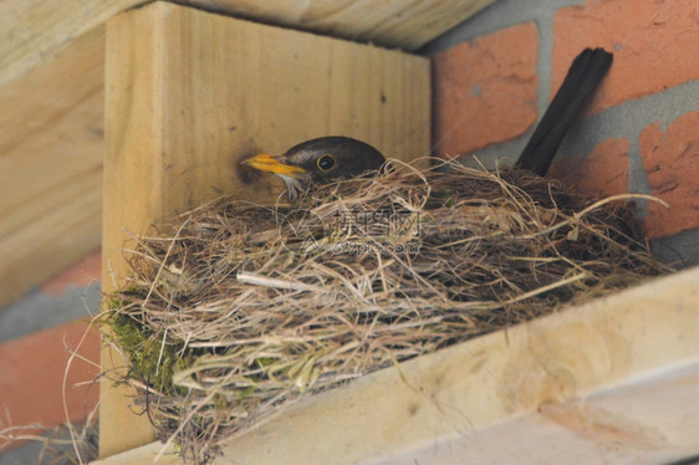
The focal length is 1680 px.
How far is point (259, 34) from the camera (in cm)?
92.2
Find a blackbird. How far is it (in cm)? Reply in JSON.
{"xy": [370, 158], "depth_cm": 93.5}
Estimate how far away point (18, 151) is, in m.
1.02
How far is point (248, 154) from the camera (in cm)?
90.5
